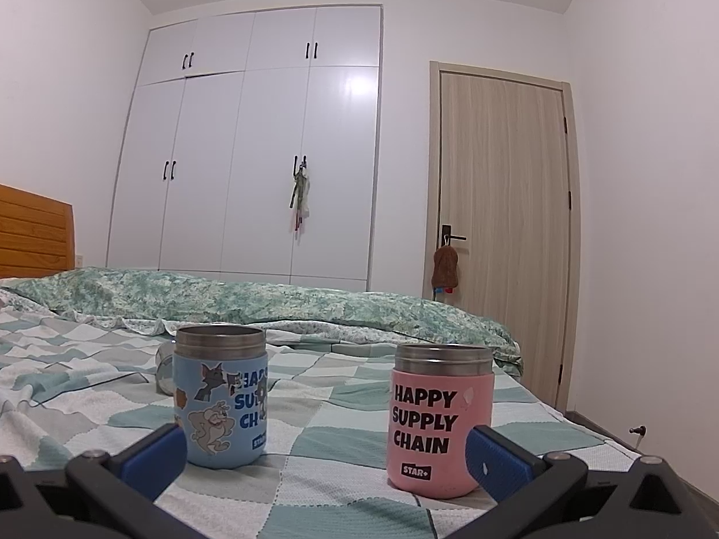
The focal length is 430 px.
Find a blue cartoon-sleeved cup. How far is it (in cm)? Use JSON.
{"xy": [220, 395], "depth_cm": 32.5}
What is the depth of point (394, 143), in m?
2.32
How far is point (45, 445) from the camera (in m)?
0.27
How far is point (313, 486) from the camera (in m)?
0.29
